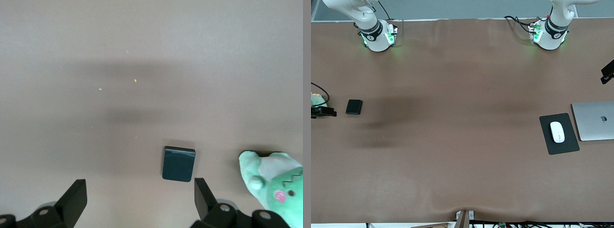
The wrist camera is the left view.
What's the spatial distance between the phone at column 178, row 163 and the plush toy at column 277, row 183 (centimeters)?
20 centimeters
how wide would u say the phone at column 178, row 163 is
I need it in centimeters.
7 centimeters
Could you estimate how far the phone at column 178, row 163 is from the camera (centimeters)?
43 centimeters
